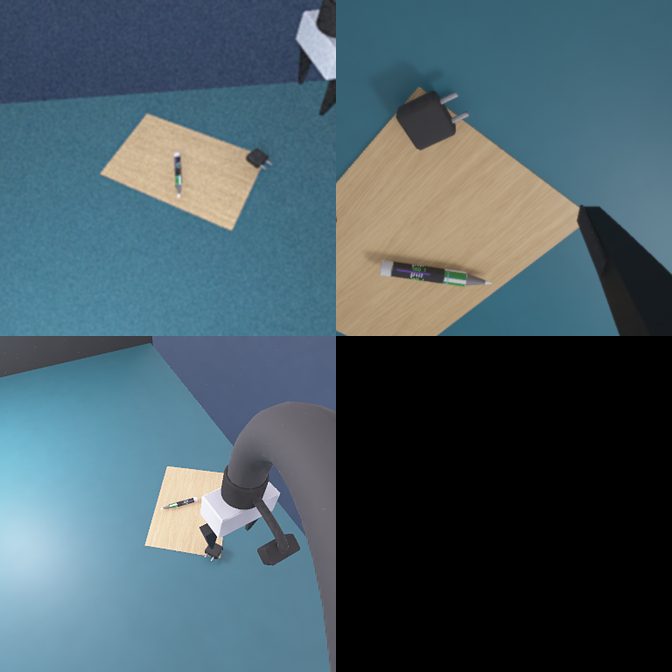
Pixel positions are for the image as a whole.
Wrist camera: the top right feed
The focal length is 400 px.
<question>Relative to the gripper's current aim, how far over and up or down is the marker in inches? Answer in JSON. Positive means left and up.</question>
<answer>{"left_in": 1.0, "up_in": -9.3}</answer>
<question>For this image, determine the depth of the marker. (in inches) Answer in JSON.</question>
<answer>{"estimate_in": 15.9}</answer>
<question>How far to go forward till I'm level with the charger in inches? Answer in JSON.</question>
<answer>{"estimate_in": 6.7}</answer>
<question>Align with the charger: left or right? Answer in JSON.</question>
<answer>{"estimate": "left"}</answer>
